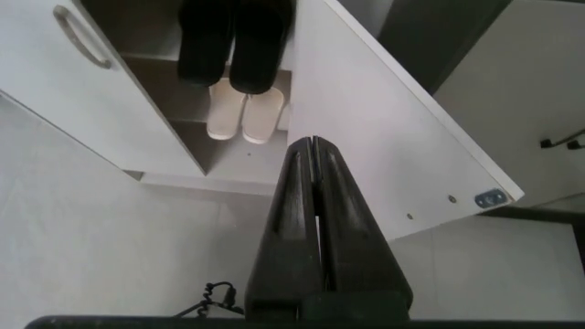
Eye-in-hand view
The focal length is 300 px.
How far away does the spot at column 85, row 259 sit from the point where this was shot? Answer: about 94.2 cm
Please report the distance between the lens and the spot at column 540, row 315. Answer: about 94.0 cm
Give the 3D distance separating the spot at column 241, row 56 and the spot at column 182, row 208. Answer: about 65.2 cm
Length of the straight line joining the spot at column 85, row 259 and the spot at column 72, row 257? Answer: about 4.3 cm
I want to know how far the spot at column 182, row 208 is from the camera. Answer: about 97.7 cm
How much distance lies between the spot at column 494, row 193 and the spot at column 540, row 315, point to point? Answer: about 109.7 cm
